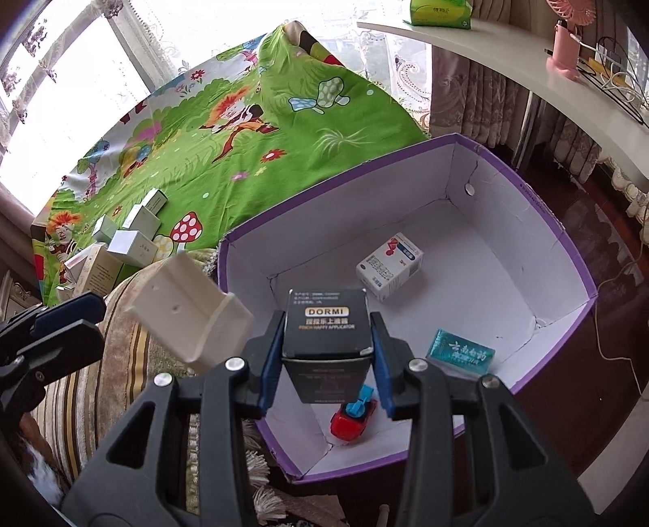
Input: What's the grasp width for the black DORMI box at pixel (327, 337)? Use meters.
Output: about 0.037 meters
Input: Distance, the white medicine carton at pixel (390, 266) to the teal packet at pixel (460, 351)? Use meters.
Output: about 0.120 meters
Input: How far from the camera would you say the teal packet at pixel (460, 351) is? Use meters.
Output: about 0.212 meters
